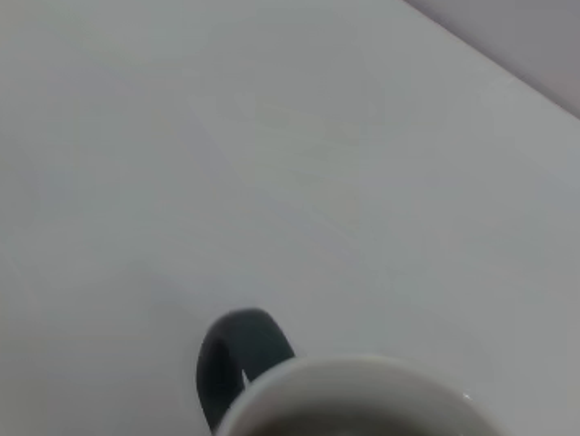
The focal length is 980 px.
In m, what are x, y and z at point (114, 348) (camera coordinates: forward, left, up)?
(0.341, 0.061, -0.045)

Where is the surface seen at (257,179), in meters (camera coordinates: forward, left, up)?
(0.407, 0.013, 0.016)

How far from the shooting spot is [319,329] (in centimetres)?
36.1

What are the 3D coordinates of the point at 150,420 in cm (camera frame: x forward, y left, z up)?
(32.5, 4.6, -6.6)

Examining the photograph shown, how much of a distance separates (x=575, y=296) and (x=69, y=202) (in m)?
0.20

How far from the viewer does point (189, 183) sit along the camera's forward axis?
1.308 feet

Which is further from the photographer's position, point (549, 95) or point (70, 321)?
point (549, 95)

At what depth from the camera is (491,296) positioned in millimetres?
386

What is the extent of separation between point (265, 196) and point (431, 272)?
0.07 meters

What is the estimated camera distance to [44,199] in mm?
380

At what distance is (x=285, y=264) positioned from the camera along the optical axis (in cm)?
37.8

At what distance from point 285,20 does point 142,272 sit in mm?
176

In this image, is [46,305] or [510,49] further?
[510,49]

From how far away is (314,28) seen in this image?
0.48m

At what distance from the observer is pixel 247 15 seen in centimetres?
48.1

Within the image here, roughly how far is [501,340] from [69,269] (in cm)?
16.3

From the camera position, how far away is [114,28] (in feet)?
1.50

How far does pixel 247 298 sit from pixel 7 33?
178 mm

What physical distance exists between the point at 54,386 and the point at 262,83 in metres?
0.18

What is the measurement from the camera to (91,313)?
34.9 cm
